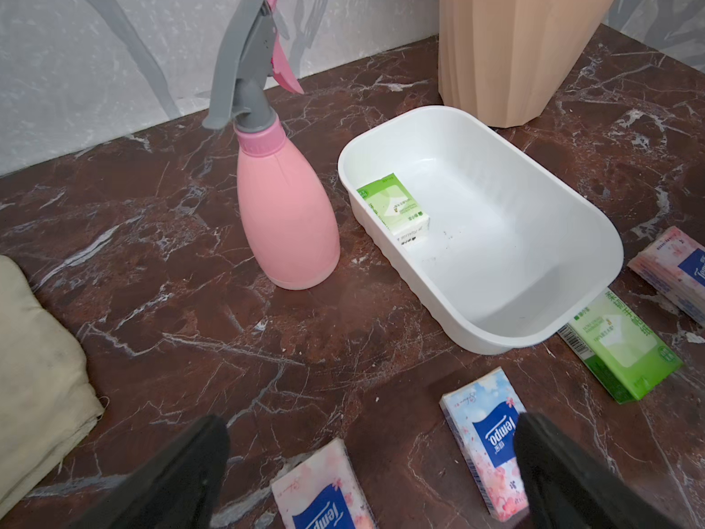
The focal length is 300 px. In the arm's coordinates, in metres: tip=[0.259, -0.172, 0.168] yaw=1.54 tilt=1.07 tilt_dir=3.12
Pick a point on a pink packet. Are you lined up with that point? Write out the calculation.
Pink packet: pixel (322, 494)
Spot straight below the gripper: (375, 456)
Gap right in the picture ≈ -0.033 m
Gap up in the picture ≈ -0.020 m
Picture right, in the arm's axes = (cos(yaw), sin(yaw)) = (cos(1.54), sin(1.54)) = (0.031, 1.000)
Picture up, in the arm's axes = (-sin(yaw), cos(yaw)) = (-1.000, 0.031)
Move = gap right · picture right + gap up · picture up = -0.033 · (0.031, 1.000) + (-0.020) · (-1.000, 0.031) = (0.019, -0.034) m
Target = tip + move = (0.259, -0.172) + (0.019, -0.034) = (0.278, -0.206) m
Distance to move = √(0.019² + (-0.034)²) = 0.039 m
Lined up (within 0.02 m)? 0.039 ≥ 0.02, so no
